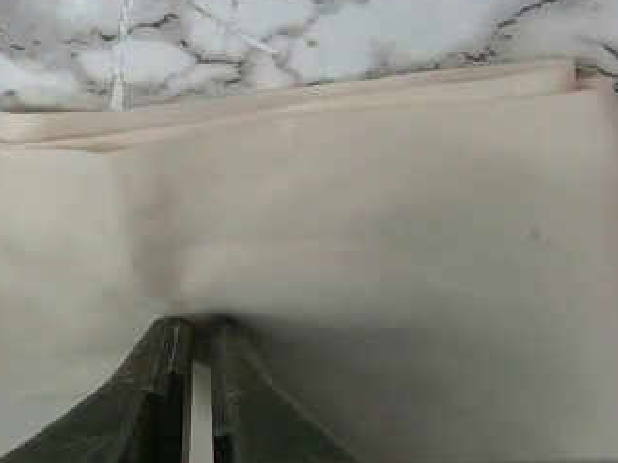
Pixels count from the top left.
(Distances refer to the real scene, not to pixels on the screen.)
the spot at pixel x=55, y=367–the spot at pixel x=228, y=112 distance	0.08 m
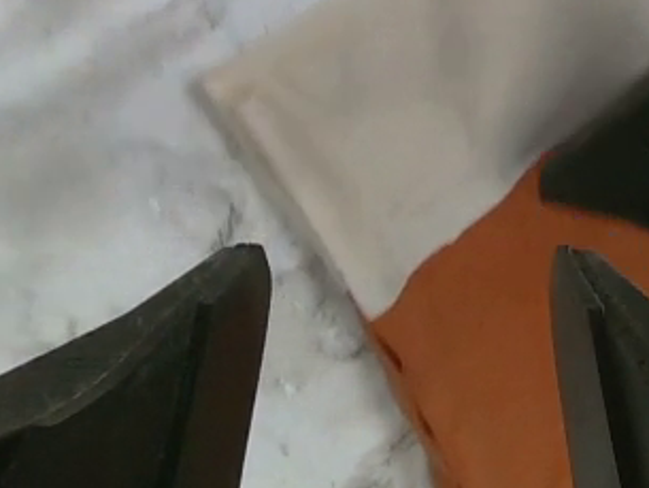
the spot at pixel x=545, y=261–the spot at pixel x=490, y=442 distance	0.07 m
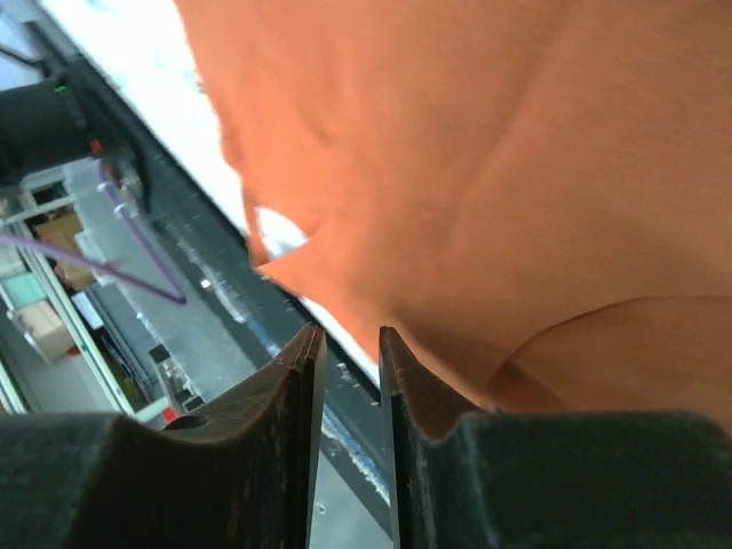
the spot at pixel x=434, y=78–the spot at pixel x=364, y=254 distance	0.07 m
